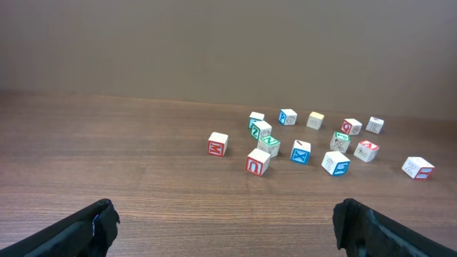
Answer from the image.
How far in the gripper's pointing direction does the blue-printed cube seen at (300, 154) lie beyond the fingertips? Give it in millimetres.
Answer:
About 287 mm.
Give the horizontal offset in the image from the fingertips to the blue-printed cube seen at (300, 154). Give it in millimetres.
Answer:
131 mm right.
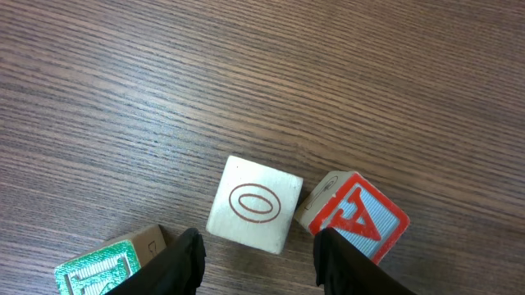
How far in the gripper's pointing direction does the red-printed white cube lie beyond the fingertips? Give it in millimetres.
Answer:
About 9 mm.
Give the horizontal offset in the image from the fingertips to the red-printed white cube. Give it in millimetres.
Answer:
33 mm right.
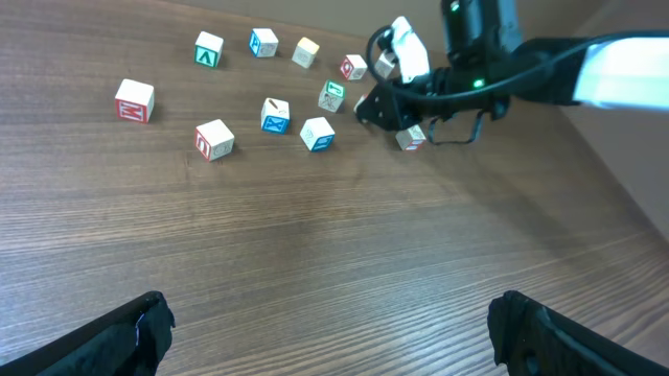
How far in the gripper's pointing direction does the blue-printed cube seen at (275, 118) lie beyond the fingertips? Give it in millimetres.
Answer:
About 349 mm.
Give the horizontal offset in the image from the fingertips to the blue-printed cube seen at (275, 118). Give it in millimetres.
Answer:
75 mm left.
